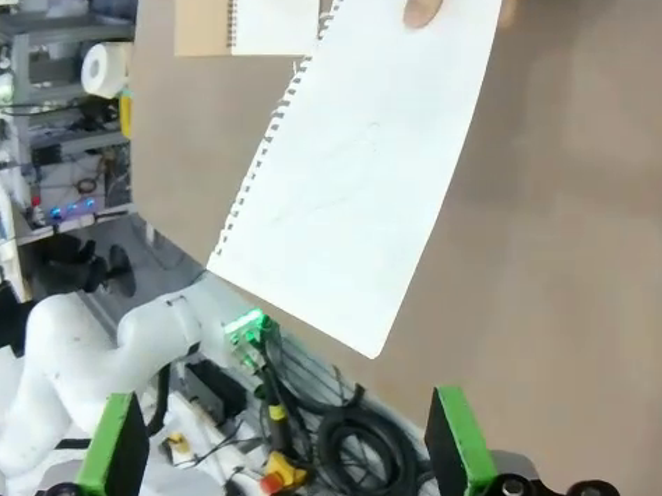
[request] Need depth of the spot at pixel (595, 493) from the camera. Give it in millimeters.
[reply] Approximately 87mm.
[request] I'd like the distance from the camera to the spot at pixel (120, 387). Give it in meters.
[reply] Approximately 0.710m.
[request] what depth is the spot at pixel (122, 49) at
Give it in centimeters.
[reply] Approximately 178.8cm.
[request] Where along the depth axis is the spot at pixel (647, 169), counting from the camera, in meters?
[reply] Approximately 0.315m.
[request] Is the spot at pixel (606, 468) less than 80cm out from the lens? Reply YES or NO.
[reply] YES.
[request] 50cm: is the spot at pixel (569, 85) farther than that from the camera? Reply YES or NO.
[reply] NO.
